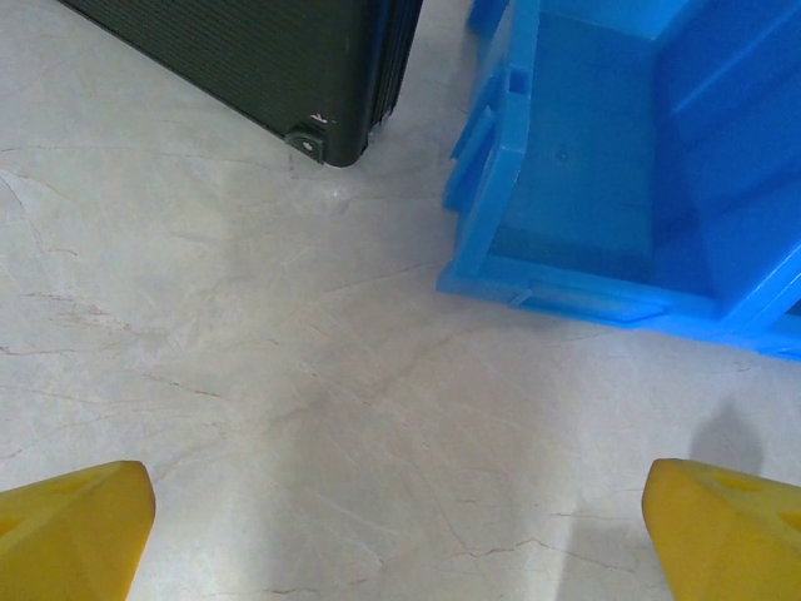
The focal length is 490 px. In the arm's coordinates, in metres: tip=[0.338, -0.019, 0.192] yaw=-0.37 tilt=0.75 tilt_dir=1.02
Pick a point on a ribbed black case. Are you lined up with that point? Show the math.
Ribbed black case: pixel (252, 63)
Going straight down, the gripper lands at: (341, 461)
Error right in the picture ≈ -0.049 m
Error up in the picture ≈ 0.175 m
Picture right, in the arm's axes = (cos(yaw), sin(yaw)) = (cos(-0.37), sin(-0.37)) = (0.932, -0.362)
Picture up, in the arm's axes = (-sin(yaw), cos(yaw)) = (0.362, 0.932)
Move = error right * picture right + error up * picture up = -0.049 * (0.932, -0.362) + 0.175 * (0.362, 0.932) = (0.018, 0.181) m
New position = tip + move = (0.338, -0.019) + (0.018, 0.181) = (0.356, 0.162) m
Length of the move = sqrt(0.018^2 + 0.181^2) = 0.182 m
Lined up (within 0.02 m)? 0.182 >= 0.02, so no
